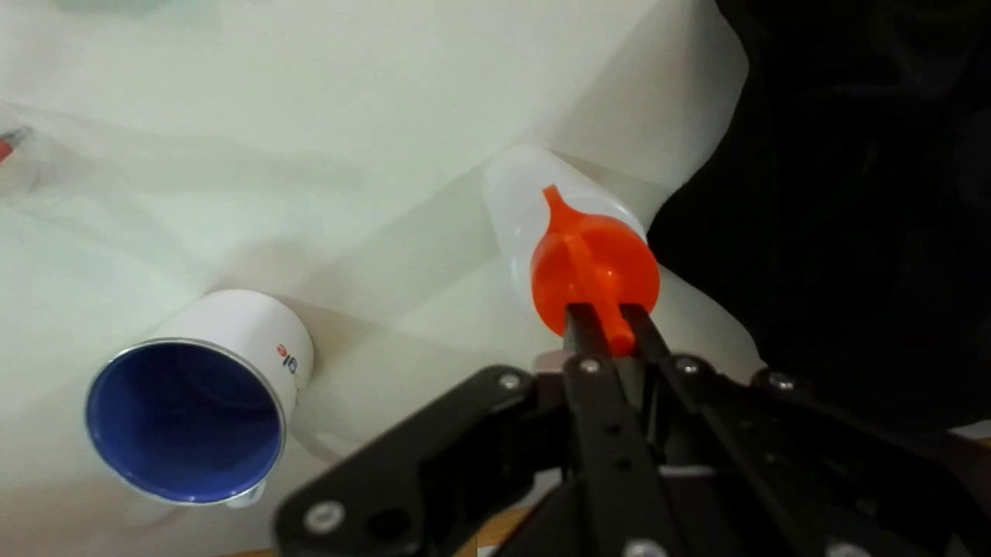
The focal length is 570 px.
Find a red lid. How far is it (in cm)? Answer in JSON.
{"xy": [593, 265], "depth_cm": 17.5}
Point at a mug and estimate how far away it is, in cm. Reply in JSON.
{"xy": [194, 393], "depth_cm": 36.5}
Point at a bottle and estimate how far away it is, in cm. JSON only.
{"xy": [569, 233], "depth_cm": 17.8}
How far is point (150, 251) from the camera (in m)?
0.347
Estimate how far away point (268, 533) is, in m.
0.079
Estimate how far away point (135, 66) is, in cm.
31.5
